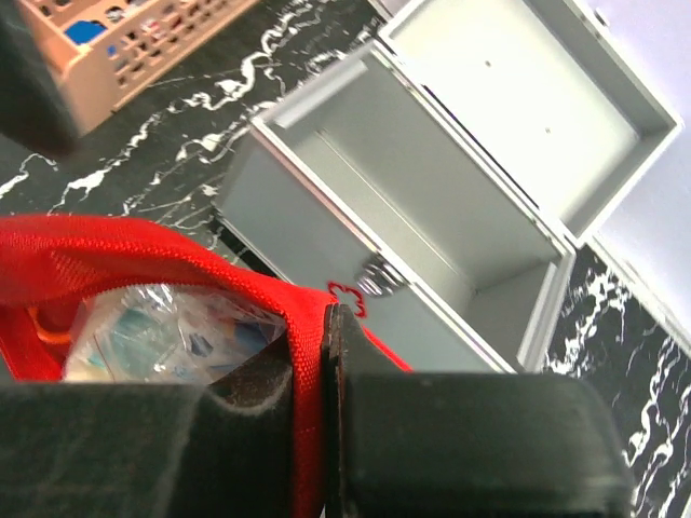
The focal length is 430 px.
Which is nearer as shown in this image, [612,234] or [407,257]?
[407,257]

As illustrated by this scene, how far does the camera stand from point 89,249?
10.6 centimetres

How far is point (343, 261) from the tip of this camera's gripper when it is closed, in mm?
142

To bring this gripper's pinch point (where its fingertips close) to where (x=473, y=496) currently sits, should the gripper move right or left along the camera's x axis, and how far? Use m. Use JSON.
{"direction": "right", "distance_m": 0.017}

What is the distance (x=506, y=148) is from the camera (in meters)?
0.400

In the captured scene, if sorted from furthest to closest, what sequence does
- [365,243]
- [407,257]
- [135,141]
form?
[407,257] → [135,141] → [365,243]

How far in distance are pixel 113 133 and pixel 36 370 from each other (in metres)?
0.288

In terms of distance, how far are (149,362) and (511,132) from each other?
375 millimetres

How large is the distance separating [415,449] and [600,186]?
0.465 metres

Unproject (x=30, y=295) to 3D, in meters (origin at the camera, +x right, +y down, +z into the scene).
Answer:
(-0.091, 0.009, 0.121)

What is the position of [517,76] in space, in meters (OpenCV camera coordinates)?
(0.164, -0.179, 0.403)

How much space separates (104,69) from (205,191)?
0.122 m

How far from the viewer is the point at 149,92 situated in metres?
0.391

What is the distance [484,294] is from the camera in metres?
0.444

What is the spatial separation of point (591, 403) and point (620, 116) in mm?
488

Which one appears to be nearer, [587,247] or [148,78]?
[148,78]

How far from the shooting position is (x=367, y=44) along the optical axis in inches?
13.17

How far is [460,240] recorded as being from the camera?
1.399 ft

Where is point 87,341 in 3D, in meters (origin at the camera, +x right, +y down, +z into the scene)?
(-0.088, 0.027, 0.143)

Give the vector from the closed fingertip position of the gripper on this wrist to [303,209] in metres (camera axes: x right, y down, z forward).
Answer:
(-0.019, -0.051, 0.128)

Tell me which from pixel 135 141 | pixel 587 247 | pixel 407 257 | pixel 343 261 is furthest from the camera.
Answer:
pixel 587 247

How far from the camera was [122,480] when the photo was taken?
2.9cm

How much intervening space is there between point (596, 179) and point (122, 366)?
1.448 ft

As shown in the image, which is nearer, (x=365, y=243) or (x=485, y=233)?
(x=365, y=243)

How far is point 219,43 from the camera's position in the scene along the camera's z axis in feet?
1.374

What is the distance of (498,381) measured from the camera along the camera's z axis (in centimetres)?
3.4

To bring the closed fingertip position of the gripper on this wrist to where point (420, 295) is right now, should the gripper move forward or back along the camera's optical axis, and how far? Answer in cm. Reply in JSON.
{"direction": "forward", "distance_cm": 12.1}
